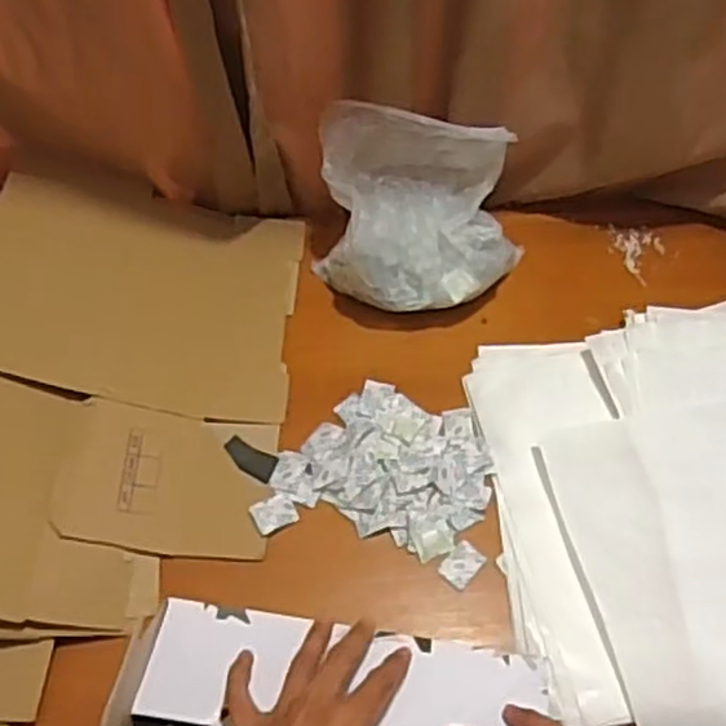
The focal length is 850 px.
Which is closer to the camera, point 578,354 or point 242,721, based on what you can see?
point 242,721

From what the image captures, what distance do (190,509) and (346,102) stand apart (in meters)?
0.43

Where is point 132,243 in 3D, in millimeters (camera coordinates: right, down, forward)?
(-248, -129, 934)

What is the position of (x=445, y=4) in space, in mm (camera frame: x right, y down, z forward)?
(74, -321, 756)

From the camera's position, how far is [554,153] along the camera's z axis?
926mm

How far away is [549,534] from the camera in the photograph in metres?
0.77

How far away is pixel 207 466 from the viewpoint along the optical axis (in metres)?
0.81

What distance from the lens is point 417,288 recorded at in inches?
35.03

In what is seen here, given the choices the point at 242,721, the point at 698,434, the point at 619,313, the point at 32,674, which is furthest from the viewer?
the point at 619,313

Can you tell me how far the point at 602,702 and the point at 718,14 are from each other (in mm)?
604

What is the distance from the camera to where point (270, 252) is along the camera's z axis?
0.97 m

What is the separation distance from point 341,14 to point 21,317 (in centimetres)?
41.7

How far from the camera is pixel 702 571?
2.420 ft

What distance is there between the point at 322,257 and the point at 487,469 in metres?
0.32

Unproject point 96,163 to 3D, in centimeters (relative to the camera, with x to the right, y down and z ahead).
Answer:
(-29.1, -21.8, 94.5)

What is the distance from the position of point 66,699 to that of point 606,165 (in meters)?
0.73

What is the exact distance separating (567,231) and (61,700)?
0.71 metres

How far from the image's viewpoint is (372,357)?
0.89 m

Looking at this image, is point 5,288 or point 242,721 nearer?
point 242,721

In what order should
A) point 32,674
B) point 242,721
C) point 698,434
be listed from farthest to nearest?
1. point 698,434
2. point 32,674
3. point 242,721

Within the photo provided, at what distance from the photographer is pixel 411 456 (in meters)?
0.81

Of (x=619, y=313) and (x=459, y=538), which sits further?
(x=619, y=313)

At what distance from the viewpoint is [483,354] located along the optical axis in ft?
2.93
